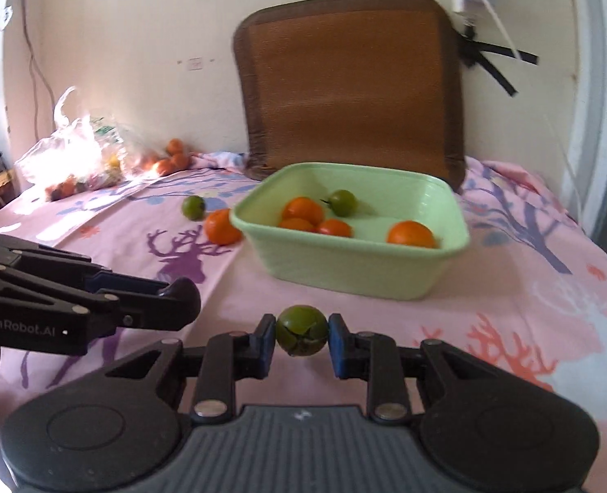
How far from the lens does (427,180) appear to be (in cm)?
28.7

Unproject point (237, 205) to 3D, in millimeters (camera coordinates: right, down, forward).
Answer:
(-48, -30, 220)

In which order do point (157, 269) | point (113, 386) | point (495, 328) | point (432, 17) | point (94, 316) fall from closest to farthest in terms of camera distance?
1. point (113, 386)
2. point (94, 316)
3. point (495, 328)
4. point (157, 269)
5. point (432, 17)

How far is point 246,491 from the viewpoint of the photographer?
0.03 meters

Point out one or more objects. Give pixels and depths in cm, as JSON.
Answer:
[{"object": "plastic bag", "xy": [74, 150], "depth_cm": 45.2}, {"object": "green fruit", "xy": [302, 330], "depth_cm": 12.3}]

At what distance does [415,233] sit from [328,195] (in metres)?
0.13

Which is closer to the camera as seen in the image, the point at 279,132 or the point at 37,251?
the point at 37,251

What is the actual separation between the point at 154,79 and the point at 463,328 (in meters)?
0.66

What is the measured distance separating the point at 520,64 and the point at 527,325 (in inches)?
18.35

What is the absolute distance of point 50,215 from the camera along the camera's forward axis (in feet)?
1.20

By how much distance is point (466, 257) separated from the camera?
0.822 feet

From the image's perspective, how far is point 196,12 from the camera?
426 mm

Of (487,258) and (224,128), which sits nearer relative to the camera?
(487,258)

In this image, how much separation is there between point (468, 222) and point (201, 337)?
29.8cm

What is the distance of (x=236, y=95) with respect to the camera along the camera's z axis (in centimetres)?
50.3

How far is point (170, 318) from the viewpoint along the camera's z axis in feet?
0.44

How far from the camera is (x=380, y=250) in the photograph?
0.555 feet

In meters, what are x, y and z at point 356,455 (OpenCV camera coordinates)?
(0.009, 0.036, 0.043)
